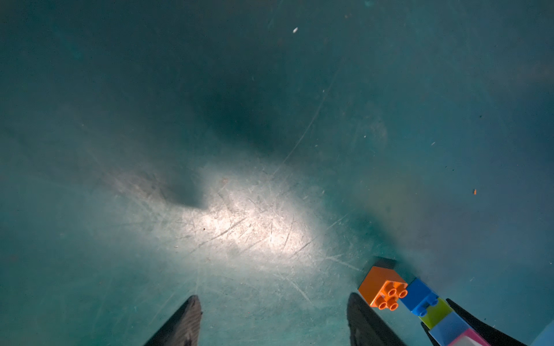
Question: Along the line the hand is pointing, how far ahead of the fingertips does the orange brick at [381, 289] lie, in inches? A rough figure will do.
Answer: approximately 2in

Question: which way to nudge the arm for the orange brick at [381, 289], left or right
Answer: right

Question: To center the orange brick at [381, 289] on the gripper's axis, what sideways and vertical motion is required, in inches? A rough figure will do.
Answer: 4in right; 3in down

